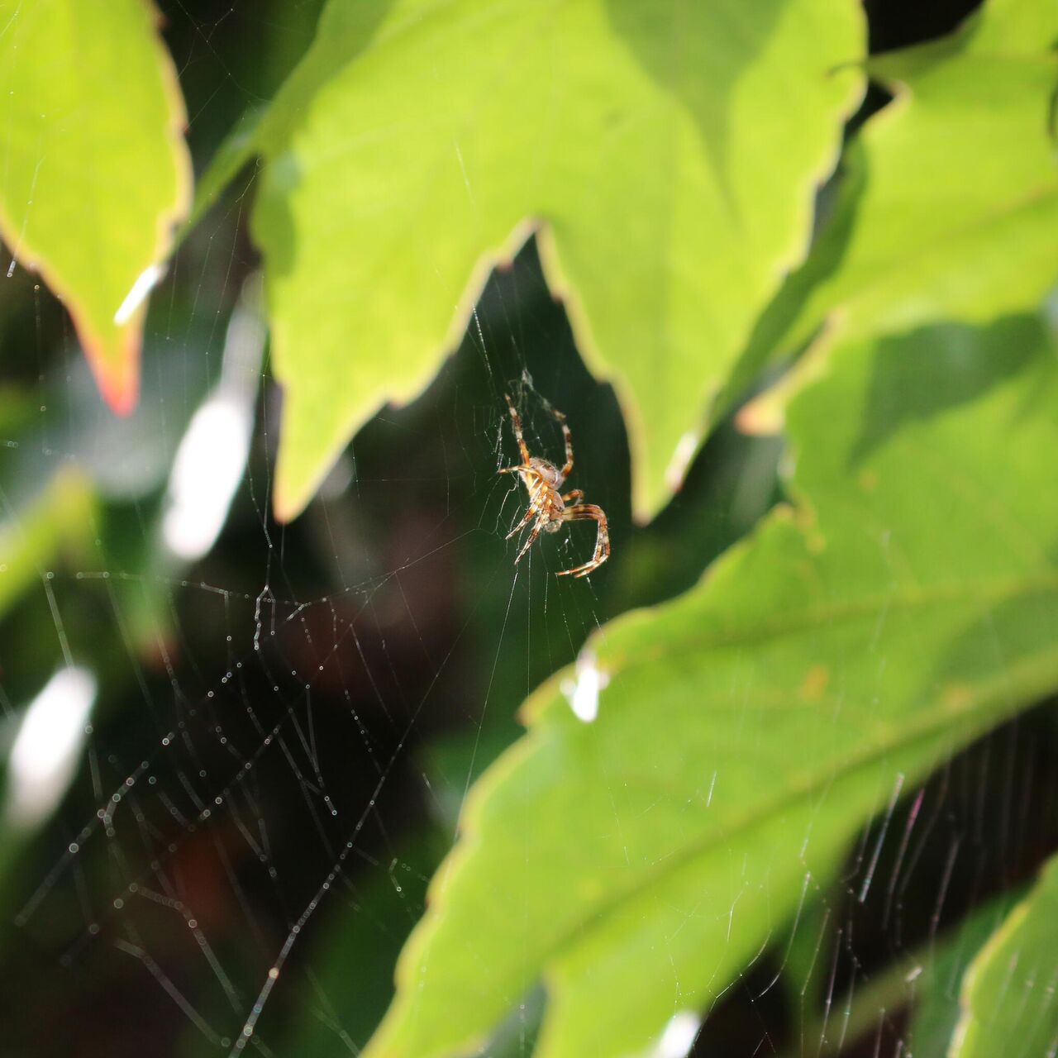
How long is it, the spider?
About 1.9 cm.

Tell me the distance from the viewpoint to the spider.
About 14.7 cm.

